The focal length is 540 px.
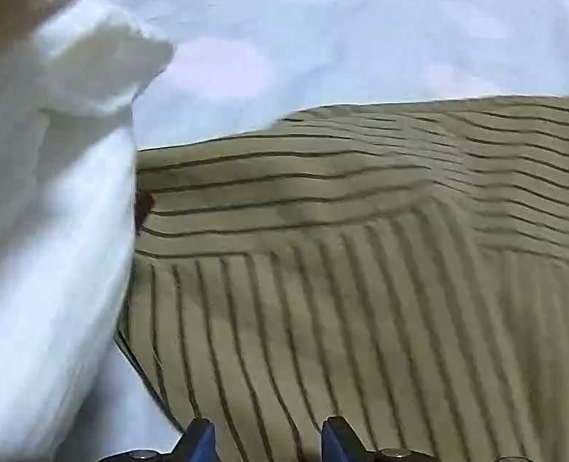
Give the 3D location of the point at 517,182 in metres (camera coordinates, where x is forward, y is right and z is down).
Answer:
(0.314, 0.144, -0.033)

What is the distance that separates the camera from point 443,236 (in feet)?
0.896

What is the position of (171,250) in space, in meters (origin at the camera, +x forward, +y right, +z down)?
(0.240, -0.051, 0.008)

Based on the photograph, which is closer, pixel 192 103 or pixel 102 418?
pixel 102 418

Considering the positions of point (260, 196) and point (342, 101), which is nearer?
point (260, 196)

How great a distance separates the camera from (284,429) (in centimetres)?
19.8

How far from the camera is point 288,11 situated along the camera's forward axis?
0.432 m

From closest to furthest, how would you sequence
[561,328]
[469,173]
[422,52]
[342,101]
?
[561,328], [469,173], [342,101], [422,52]

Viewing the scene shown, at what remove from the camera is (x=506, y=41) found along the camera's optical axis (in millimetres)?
494

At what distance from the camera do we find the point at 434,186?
0.956 ft

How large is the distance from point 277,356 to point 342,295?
41 mm

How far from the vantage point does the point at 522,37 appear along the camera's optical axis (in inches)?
20.14

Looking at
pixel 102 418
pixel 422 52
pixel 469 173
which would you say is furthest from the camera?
pixel 422 52

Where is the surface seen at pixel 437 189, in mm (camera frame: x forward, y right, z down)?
(291, 85, -24)

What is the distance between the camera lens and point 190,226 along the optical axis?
0.249 metres

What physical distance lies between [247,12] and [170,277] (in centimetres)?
27.4

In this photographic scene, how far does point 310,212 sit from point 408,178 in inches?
2.51

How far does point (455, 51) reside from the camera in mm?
451

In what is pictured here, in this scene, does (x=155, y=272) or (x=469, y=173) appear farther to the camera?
(x=469, y=173)

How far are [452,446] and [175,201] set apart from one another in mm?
169

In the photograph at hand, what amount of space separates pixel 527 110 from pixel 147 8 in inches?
11.73

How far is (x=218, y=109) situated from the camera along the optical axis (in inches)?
13.28

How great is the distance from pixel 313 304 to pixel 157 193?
0.309 ft
